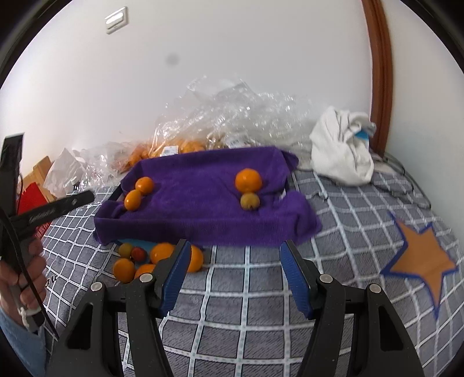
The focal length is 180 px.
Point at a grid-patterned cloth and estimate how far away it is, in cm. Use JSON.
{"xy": [235, 321], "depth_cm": 14.6}
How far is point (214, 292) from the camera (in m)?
0.175
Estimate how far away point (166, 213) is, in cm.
28.2
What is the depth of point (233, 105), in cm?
43.0
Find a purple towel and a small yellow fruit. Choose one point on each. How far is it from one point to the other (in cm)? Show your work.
Purple towel: pixel (194, 203), depth ≈ 29.4 cm
Small yellow fruit: pixel (248, 200), depth ≈ 25.2 cm
Offset across the image ≈ 8.8 cm
Depth offset = 29.4 - 25.2 = 4.2 cm
Straight-line distance = √(offset across the image² + depth offset²) = √(8.8² + 4.2²) = 9.8 cm
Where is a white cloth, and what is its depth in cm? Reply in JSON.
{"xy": [340, 156], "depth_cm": 25.9}
